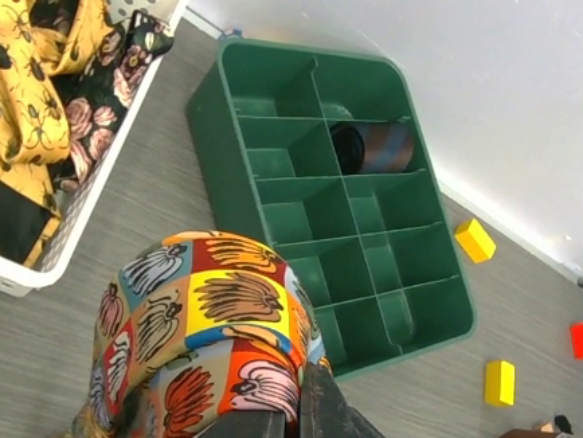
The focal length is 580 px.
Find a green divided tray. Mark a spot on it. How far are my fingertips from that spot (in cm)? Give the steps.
Where the fingertips would meet: pixel (288, 379), depth ≈ 14.9 cm
Green divided tray: pixel (270, 141), depth ≈ 57.8 cm
Forward = object depth - fingertip depth = 57.8 - 14.9 = 42.9 cm
Right of the fingertips ≈ -2.7 cm
Down from the fingertips ≈ -18.3 cm
Straight-line distance = sqrt(forward^2 + right^2 + down^2) = sqrt(42.9^2 + (-2.7)^2 + (-18.3)^2) = 46.7 cm
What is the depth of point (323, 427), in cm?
10.0
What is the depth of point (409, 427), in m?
0.628
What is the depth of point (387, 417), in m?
0.614
